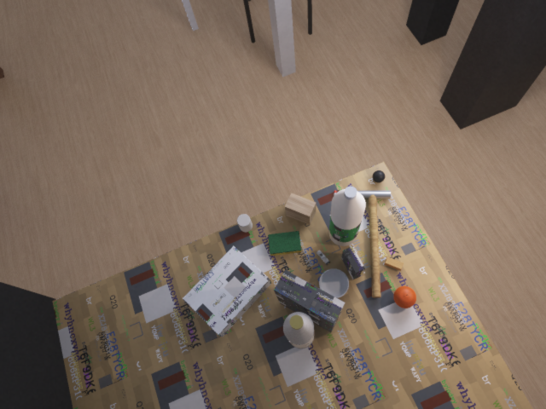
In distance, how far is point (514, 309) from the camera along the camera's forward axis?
6.572 ft

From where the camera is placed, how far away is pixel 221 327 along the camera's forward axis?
3.852 ft

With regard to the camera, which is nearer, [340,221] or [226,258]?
[340,221]

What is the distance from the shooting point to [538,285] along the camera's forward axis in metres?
2.035

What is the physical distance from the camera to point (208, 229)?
2308mm

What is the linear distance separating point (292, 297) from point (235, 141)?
1.611 m

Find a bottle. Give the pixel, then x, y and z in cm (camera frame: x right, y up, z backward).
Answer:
(299,331), at (6.3, -29.7, -97.9)

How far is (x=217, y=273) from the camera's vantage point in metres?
1.234

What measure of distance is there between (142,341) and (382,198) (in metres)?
0.850

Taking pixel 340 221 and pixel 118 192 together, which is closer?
pixel 340 221

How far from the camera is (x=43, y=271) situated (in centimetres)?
230.7

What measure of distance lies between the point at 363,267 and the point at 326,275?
0.126m

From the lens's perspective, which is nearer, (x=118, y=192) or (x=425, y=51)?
(x=118, y=192)

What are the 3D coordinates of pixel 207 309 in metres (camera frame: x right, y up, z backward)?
(-0.186, -0.300, -1.197)

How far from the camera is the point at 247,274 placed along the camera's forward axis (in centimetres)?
122.5

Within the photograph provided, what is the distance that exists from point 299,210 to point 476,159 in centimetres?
150.2

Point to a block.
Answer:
[300,209]

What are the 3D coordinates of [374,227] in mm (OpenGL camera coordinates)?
(310, -69, -1279)

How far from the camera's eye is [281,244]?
50.62 inches

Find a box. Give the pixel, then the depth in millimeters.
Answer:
(227, 290), 1212 millimeters
